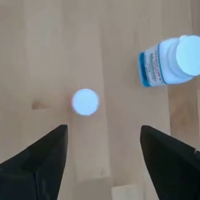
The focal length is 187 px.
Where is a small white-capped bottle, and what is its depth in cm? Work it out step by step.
Pixel: (169, 62)
Edge pixels: (169, 39), (179, 83)
Size in the image = √((179 - 169)² + (83 - 39)²) = 45 px
Actual size ≈ 4.7 cm
Distance from the camera = focal length × actual size / size in the image = 187 × 4.7 / 45 = 19.5 cm
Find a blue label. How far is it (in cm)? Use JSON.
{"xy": [152, 66], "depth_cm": 21.6}
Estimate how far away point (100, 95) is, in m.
0.248
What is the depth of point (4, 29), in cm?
22.6
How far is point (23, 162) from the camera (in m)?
0.064
